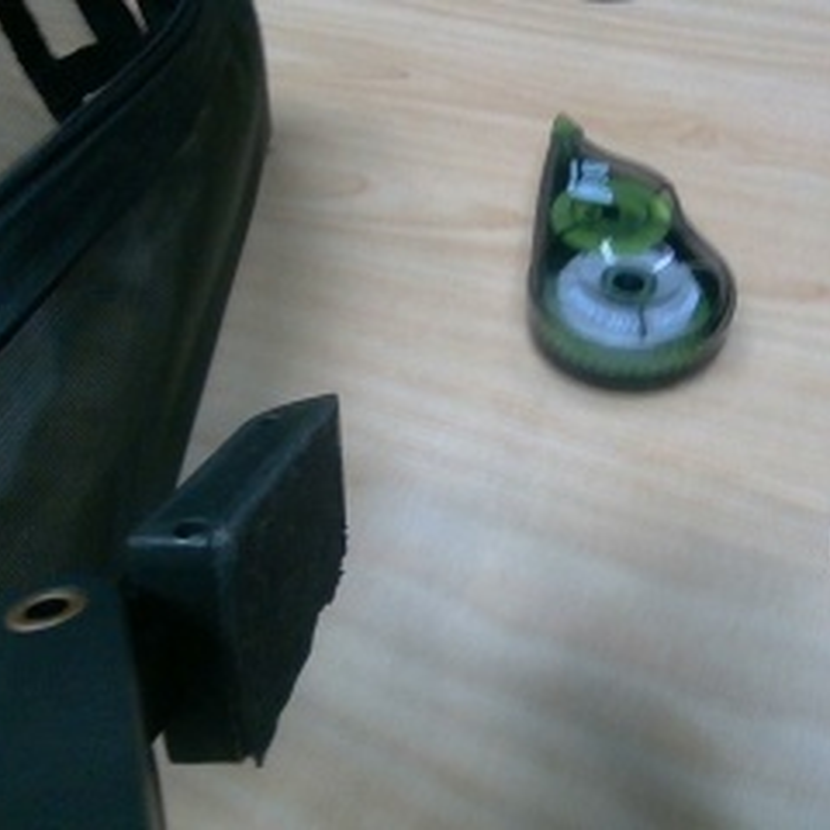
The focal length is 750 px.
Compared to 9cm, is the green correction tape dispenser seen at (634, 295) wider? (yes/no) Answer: No
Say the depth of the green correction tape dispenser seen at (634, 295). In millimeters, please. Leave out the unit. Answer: 173
